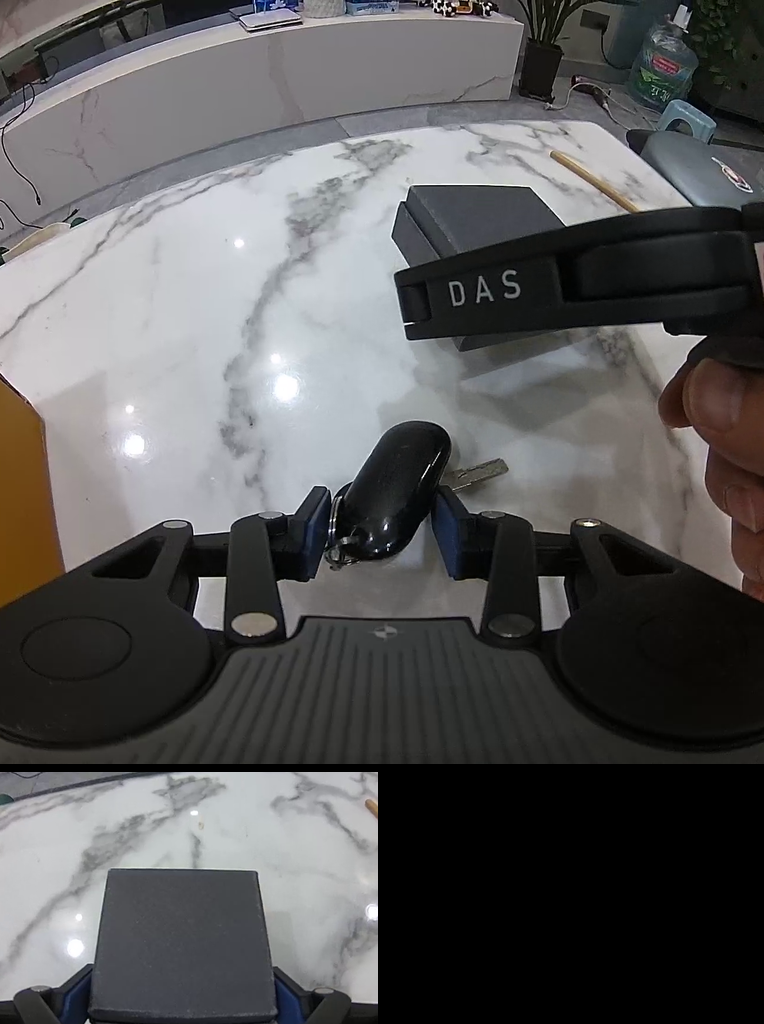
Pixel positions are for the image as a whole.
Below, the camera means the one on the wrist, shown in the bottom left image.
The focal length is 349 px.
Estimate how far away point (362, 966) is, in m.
0.175
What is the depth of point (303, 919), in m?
0.199
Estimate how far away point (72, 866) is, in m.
0.250
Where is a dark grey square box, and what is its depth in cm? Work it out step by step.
Pixel: (182, 949)
Opposite edges: (96, 952), (270, 956)
Size in the image = sqrt((270 - 96)^2 + (956 - 952)^2) = 174 px
Real size: about 6.4 cm
Distance = focal length * real size / size in the image = 349 * 6.4 / 174 = 12.8 cm
